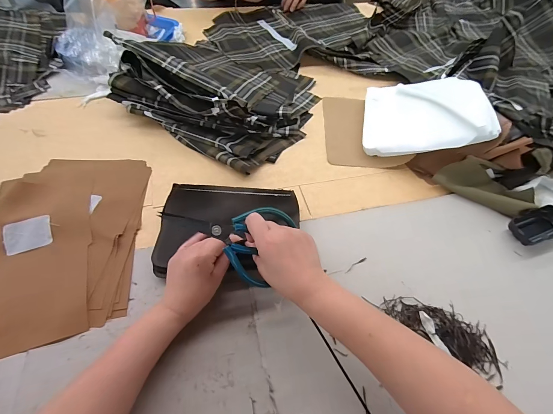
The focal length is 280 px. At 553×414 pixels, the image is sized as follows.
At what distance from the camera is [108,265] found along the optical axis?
1.399 feet

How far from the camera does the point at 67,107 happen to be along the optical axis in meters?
0.646

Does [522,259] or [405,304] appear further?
[522,259]

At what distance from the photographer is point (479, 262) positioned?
48.4cm

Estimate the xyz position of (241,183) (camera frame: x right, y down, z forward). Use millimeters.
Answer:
(-67, -46, 541)

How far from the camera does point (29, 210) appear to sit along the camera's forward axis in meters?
0.460

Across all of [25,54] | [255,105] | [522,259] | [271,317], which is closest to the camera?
[271,317]

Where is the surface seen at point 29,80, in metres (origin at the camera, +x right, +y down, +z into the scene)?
(-0.595, -0.305, 0.675)

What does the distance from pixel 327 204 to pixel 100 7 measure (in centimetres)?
68.6

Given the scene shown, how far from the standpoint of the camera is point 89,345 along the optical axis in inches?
14.95

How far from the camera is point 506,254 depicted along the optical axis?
1.603 feet

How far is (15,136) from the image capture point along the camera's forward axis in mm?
582

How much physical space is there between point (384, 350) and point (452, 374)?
62 millimetres

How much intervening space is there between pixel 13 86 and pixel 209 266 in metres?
0.704

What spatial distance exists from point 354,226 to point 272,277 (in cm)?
22.3

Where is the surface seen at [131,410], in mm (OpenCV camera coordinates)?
(-165, 233, 320)

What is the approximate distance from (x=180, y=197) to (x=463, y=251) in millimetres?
497

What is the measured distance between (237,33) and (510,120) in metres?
0.755

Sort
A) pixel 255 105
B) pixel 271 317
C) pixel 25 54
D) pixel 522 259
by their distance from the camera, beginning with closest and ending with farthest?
pixel 271 317, pixel 522 259, pixel 255 105, pixel 25 54

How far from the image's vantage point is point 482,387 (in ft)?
0.869

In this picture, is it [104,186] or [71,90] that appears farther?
[71,90]

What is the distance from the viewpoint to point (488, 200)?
0.534 meters

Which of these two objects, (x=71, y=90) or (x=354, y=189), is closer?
(x=354, y=189)
